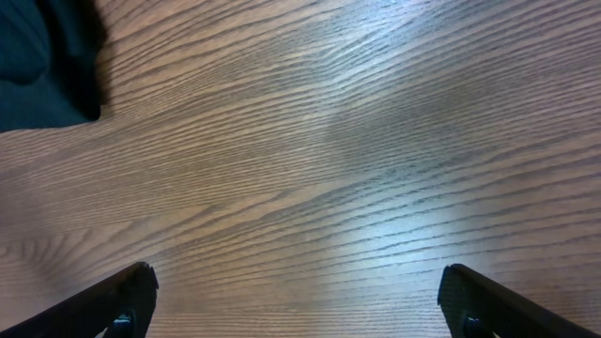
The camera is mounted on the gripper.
1. quick q: the spot at pixel (x=489, y=259) under 0.12 metres from the cam? True or false?
false
2. Please determine how far apart the spot at pixel (x=249, y=231) and the spot at pixel (x=171, y=188) are. (in m)
0.084 metres
3. Report the depth value at the spot at pixel (x=171, y=188). (in m)
0.283 metres
4. If I'm looking through this camera, how far away is the spot at pixel (x=520, y=216) in m?
0.196 metres
5. I'd like the distance from the camera to the spot at pixel (x=41, y=140). (in m)
0.318 metres
